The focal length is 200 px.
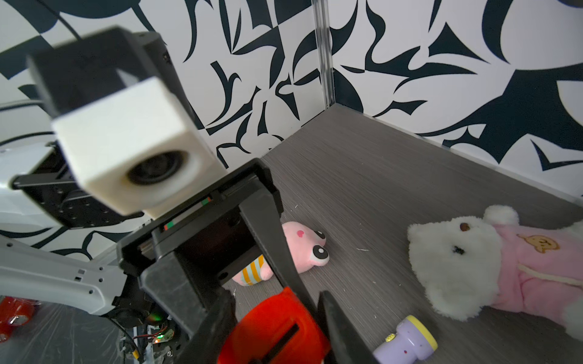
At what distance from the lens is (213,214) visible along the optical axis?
0.120m

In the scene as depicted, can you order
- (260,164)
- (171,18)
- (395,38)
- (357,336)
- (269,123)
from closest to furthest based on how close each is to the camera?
(357,336)
(260,164)
(171,18)
(395,38)
(269,123)

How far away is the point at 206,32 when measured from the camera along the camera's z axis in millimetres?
507

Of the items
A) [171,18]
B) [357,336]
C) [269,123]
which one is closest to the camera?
[357,336]

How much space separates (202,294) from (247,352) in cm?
4.4

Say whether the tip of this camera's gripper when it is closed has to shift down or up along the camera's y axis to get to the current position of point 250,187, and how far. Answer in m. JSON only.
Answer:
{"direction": "up", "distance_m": 0.049}

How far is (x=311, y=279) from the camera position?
419 millimetres

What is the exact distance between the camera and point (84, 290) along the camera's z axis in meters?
0.322

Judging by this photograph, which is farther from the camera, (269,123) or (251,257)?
(269,123)

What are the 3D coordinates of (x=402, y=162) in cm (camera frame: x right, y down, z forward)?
(31.6, -5.2, 52.8)

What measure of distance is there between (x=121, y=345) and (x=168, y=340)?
146 mm

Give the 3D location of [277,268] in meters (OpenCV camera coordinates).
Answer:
(-0.001, 0.041, 0.105)

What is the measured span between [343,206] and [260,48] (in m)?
0.475

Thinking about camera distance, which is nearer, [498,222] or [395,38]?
[498,222]

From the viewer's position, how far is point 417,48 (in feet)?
1.544

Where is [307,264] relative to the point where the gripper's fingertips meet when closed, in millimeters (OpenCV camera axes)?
(49, 88, 282)

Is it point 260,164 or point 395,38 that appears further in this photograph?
point 395,38

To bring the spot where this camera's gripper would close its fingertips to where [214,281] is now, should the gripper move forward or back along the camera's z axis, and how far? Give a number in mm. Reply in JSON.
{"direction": "forward", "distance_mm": 45}

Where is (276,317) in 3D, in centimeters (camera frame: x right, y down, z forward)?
(-0.1, 4.6, 7.5)

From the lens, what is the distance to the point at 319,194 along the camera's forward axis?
544 millimetres

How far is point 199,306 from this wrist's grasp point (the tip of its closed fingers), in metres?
0.040

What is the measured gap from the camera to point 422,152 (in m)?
0.526

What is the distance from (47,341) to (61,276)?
1.382 ft

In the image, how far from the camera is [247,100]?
64.8 centimetres

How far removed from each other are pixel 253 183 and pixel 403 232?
409 mm

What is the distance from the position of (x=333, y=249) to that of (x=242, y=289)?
0.216 meters

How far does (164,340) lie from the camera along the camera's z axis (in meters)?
0.409
